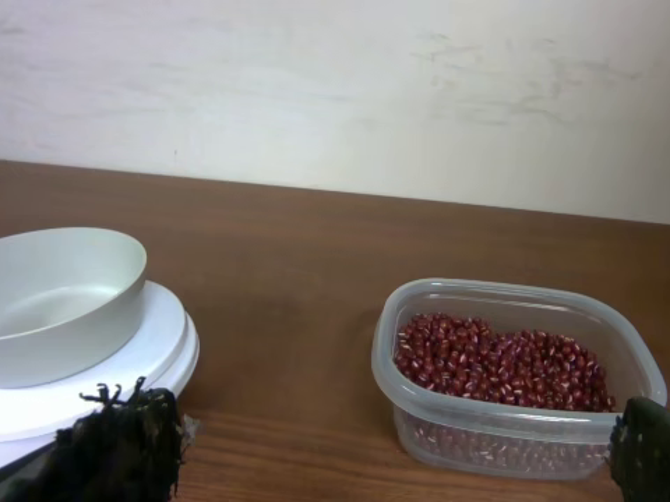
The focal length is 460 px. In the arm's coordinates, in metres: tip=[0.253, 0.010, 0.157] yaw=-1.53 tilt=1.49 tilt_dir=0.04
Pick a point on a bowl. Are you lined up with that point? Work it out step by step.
Bowl: at (52, 280)
Going straight down, the gripper lands: below the image
Gap right in the image ≈ -0.241 m
Gap up in the image ≈ 0.195 m
Image right, in the arm's axes = (cos(yaw), sin(yaw)) = (cos(-1.53), sin(-1.53)) = (0.041, -0.999)
Image up, in the arm's axes = (-sin(yaw), cos(yaw)) = (0.999, 0.041)
Move = gap right * image right + gap up * image up = -0.241 * (0.041, -0.999) + 0.195 * (0.999, 0.041) = (0.185, 0.249) m
New position = tip + move = (0.253, 0.010) + (0.185, 0.249) = (0.438, 0.259) m
Length of the move = sqrt(0.185^2 + 0.249^2) = 0.310 m
Lined up (within 0.02 m)? 0.310 >= 0.02, so no
